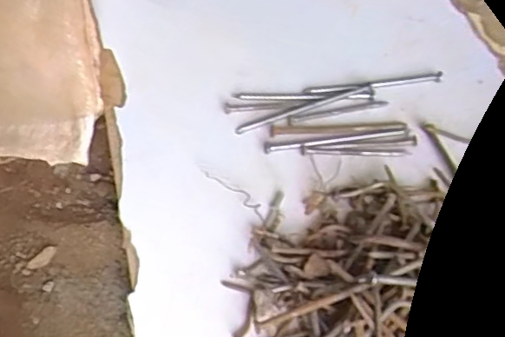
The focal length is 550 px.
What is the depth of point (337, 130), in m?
0.388
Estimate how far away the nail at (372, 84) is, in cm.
41.4
